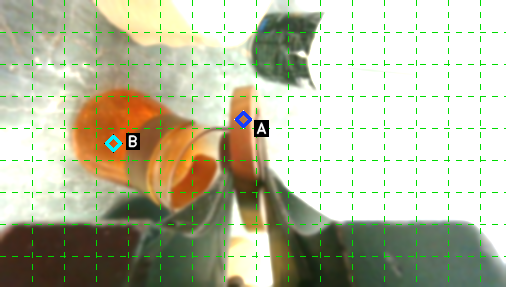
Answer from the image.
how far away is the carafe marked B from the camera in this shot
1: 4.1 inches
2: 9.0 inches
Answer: 2
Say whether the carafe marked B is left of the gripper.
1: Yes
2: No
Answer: 1
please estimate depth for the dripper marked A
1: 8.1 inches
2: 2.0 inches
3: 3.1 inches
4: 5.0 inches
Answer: 4
